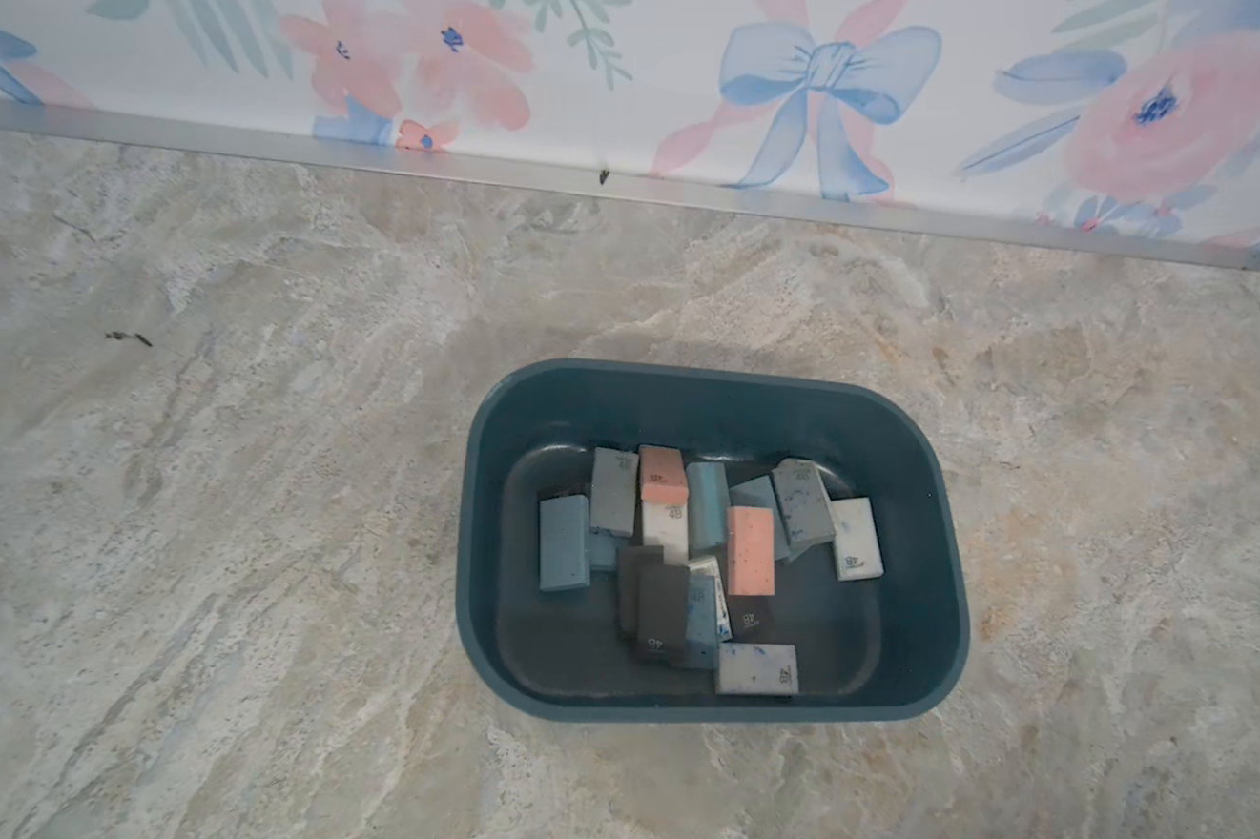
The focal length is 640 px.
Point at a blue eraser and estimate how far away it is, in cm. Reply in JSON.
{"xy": [568, 510], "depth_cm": 33.1}
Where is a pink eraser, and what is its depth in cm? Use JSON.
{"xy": [752, 521], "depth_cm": 34.1}
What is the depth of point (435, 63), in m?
0.40
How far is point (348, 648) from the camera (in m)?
0.32
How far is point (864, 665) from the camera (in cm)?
36.2
